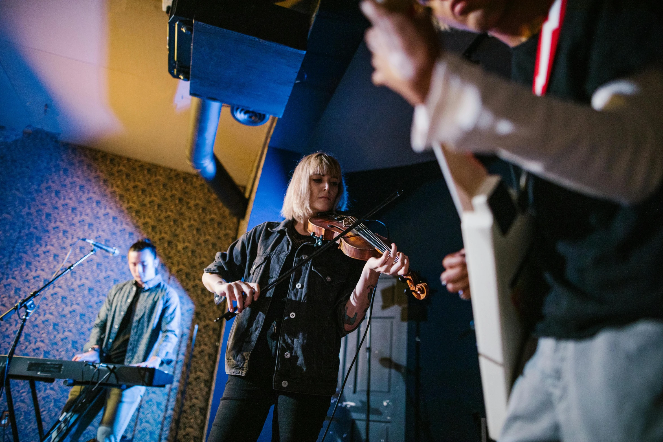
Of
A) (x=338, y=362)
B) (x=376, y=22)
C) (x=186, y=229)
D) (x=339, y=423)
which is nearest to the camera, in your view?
(x=376, y=22)

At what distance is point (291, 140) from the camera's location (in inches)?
160

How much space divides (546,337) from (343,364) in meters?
4.31

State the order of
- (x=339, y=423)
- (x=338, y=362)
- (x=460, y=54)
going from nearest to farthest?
(x=338, y=362) → (x=460, y=54) → (x=339, y=423)

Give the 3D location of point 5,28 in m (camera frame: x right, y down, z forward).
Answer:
(-2.75, -1.62, 3.37)

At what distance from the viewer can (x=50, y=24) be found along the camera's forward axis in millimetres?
3270

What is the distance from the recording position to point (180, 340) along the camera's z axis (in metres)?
5.08

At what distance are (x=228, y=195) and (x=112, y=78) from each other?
1775mm

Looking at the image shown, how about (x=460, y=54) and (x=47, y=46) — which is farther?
(x=47, y=46)

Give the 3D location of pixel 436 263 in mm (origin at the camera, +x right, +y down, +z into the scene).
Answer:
(1116, 455, 4270)

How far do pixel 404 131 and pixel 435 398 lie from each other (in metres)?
2.61

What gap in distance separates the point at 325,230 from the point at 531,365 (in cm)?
130

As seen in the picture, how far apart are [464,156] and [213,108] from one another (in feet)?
11.1

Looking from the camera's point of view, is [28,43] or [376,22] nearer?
[376,22]

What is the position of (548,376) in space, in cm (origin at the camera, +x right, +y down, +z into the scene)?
(31, 22, 57)

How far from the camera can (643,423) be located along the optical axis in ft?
1.50

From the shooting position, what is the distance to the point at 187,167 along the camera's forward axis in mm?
5684

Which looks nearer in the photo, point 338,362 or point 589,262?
point 589,262

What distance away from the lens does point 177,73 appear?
121 inches

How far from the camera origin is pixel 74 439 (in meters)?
2.72

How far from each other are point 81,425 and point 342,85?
3180 mm

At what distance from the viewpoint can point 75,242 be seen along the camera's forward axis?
5039mm

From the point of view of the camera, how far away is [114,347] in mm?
3270
